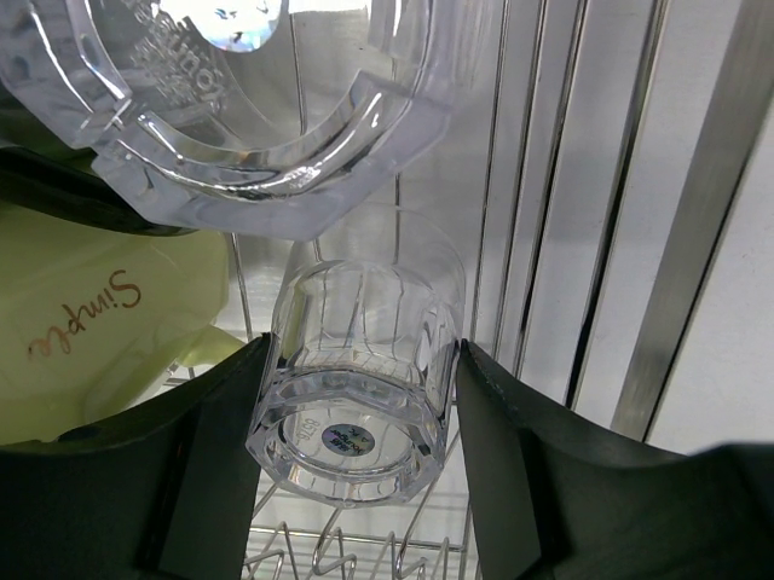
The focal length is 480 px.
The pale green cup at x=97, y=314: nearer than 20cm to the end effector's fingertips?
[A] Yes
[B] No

[A] Yes

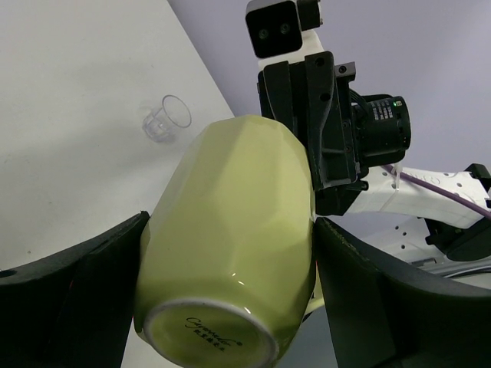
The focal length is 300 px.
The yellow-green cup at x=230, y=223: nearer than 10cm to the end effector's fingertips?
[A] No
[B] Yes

[B] Yes

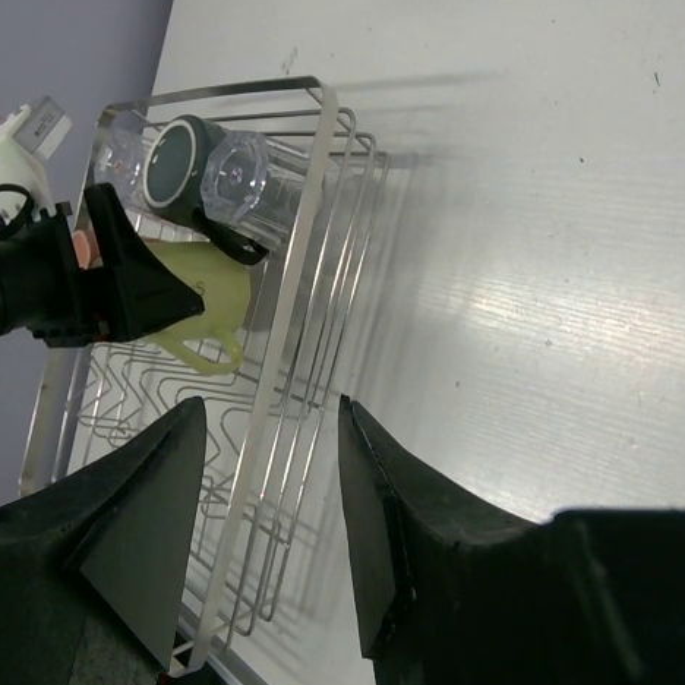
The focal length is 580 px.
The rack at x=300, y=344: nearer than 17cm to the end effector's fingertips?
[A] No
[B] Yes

[A] No

